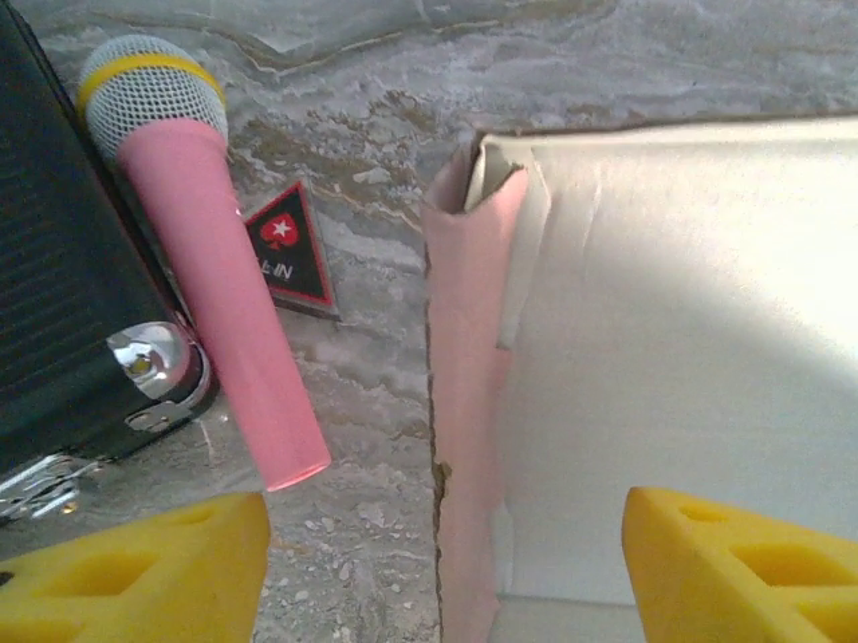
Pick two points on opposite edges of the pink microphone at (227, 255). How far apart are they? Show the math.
Actual size: about 16.8 cm
Endpoints: (119, 37), (329, 460)
Apparent size = sqrt((329 - 119)^2 + (460 - 37)^2) = 472 px
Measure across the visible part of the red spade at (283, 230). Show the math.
Actual size: about 1.3 cm
Endpoints: (265, 240), (295, 225)
Apparent size = sqrt((295 - 265)^2 + (240 - 225)^2) = 34 px
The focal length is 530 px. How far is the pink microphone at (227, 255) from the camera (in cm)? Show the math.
Depth = focal length * actual size / apparent size = 530 * 16.8 / 472 = 18.9 cm
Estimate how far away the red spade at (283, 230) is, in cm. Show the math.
Depth = focal length * actual size / apparent size = 530 * 1.3 / 34 = 20.3 cm
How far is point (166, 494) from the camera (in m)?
0.183
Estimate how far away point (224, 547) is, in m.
0.077
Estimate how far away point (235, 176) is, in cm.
22.9
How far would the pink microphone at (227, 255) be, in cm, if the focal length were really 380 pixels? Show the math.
Depth = focal length * actual size / apparent size = 380 * 16.8 / 472 = 13.5 cm
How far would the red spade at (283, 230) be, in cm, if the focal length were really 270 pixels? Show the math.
Depth = focal length * actual size / apparent size = 270 * 1.3 / 34 = 10.3 cm
